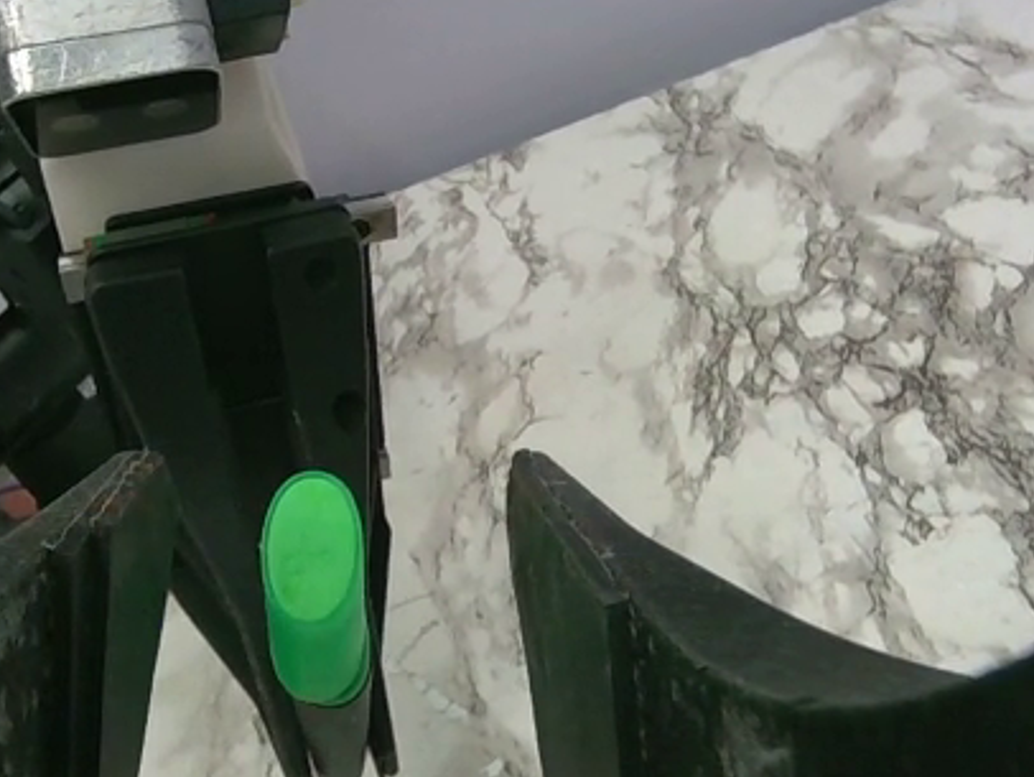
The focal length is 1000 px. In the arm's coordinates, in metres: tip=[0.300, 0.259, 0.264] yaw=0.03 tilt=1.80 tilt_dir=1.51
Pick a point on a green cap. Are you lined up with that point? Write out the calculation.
Green cap: at (311, 551)
Where the gripper would land if lowered straight down: (365, 523)
Offset right in the image: about -0.009 m
Offset up in the image: about -0.002 m
Image right, in the arm's axes = (cos(yaw), sin(yaw)) = (cos(0.03), sin(0.03)) = (1.000, 0.030)
Image up, in the arm's axes = (-sin(yaw), cos(yaw)) = (-0.030, 1.000)
Move = offset right * image right + offset up * image up = -0.009 * (1.000, 0.030) + (-0.002) * (-0.030, 1.000) = (-0.009, -0.002) m
Target = tip + move = (0.300, 0.259) + (-0.009, -0.002) = (0.291, 0.257) m
Distance to move = sqrt((-0.009)^2 + (-0.002)^2) = 0.009 m
Lined up (within 0.02 m)? 0.009 < 0.02, so yes
